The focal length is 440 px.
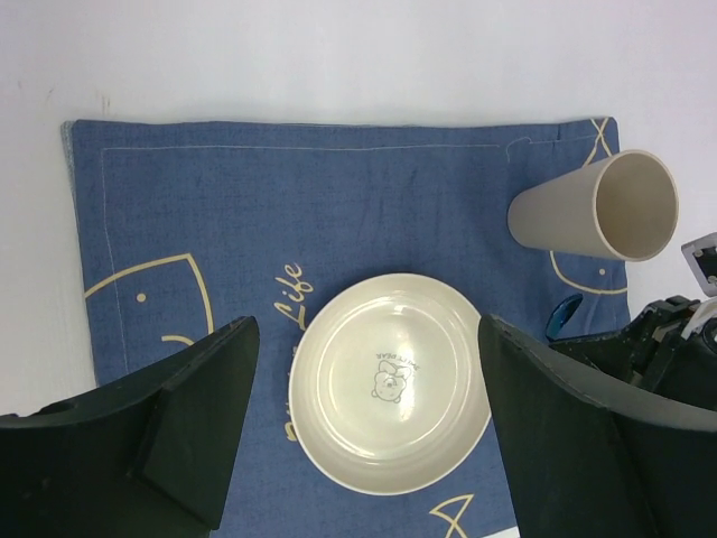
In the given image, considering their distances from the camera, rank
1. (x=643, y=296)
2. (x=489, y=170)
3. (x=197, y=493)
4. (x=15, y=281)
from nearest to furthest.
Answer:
(x=197, y=493) → (x=15, y=281) → (x=489, y=170) → (x=643, y=296)

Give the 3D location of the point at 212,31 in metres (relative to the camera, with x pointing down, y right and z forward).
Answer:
(-0.199, -0.127, 0.362)

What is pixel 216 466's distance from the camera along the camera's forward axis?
0.109m

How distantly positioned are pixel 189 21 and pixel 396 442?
0.410m

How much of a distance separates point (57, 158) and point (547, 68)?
1.525ft

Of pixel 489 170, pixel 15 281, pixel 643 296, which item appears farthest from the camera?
pixel 643 296

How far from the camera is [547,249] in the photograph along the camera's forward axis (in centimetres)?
42.1

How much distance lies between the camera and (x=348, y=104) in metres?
0.397

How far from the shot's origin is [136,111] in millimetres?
346

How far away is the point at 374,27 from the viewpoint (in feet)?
1.322

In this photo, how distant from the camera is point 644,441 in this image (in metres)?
0.059

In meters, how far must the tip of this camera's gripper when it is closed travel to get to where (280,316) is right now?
0.245

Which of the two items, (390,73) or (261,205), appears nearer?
(261,205)

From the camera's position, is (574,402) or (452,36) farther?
(452,36)

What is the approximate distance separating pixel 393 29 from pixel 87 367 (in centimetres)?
39.4

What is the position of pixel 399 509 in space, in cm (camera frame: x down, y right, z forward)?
(23.1, 3.4, 41.9)

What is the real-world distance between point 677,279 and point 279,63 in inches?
20.12

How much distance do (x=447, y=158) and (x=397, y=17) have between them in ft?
0.460

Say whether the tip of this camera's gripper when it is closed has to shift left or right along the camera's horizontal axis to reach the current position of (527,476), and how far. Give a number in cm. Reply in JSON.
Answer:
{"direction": "right", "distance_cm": 3.8}

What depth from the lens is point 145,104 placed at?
0.348 meters

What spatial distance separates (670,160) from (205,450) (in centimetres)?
60.0

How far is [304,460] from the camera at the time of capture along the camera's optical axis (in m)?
0.392

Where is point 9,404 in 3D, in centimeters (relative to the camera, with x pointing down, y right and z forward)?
(10.1, -26.7, 32.6)

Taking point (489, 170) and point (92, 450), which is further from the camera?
point (489, 170)

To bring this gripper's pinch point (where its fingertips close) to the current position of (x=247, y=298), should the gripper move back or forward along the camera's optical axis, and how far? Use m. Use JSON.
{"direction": "forward", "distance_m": 0.223}

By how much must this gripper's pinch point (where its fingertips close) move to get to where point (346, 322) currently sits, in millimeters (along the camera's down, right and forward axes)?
(27, -16, 239)

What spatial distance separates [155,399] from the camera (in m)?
0.081
